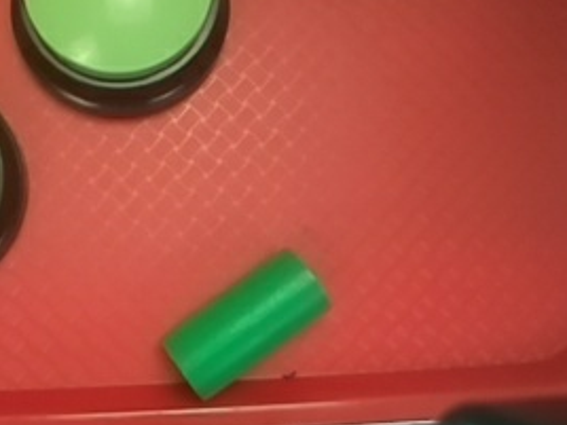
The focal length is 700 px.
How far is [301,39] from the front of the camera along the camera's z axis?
29.8 cm

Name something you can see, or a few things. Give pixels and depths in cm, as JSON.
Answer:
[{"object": "red tray", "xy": [477, 170], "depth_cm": 30.5}, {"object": "bright green cylinder", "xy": [246, 320], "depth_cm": 25.5}]

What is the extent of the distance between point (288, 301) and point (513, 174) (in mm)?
116

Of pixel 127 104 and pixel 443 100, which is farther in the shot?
pixel 443 100

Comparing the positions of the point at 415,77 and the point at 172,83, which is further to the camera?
the point at 415,77

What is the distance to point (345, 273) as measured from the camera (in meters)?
0.29

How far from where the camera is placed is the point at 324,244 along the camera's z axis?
28.9cm

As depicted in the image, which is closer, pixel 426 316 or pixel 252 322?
pixel 252 322

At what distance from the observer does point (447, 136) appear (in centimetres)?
30.5

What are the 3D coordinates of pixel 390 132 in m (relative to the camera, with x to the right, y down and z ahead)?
(0.044, -0.033, 0.300)

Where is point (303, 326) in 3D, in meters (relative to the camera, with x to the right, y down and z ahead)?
(0.008, 0.042, 0.262)

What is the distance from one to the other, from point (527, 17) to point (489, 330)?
0.14 m

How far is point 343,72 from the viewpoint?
299 millimetres

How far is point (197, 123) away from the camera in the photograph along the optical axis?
0.28m

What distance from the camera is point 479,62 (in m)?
0.31

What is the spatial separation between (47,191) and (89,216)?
0.065 feet

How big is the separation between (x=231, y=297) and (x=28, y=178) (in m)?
0.09

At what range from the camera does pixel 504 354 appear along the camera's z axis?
0.979ft
